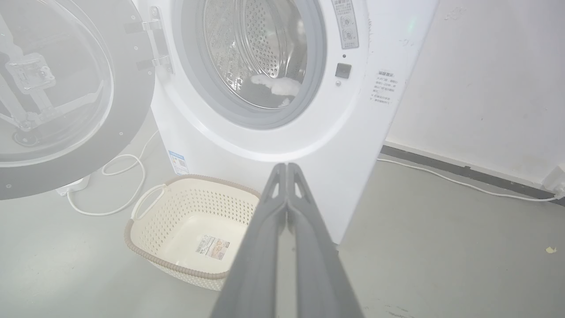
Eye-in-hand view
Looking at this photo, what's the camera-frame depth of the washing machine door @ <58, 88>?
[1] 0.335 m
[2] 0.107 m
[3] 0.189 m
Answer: [1]
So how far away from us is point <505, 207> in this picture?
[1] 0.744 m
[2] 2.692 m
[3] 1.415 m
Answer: [1]
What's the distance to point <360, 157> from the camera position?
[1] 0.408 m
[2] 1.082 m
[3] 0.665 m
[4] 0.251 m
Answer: [1]
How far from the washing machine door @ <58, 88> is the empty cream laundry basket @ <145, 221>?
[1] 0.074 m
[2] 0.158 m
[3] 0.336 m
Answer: [3]
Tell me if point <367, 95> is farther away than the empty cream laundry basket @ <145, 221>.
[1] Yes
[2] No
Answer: [2]
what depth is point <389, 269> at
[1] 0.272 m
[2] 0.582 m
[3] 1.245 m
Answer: [2]
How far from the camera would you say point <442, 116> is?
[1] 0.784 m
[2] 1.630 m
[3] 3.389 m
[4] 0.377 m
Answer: [1]
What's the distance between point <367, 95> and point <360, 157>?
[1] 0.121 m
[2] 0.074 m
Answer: [1]
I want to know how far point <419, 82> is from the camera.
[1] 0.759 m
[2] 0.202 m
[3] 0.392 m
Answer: [1]
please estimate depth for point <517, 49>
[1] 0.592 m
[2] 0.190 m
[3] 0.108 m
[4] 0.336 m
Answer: [1]
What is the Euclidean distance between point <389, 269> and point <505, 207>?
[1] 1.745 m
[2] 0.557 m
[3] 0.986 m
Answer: [2]
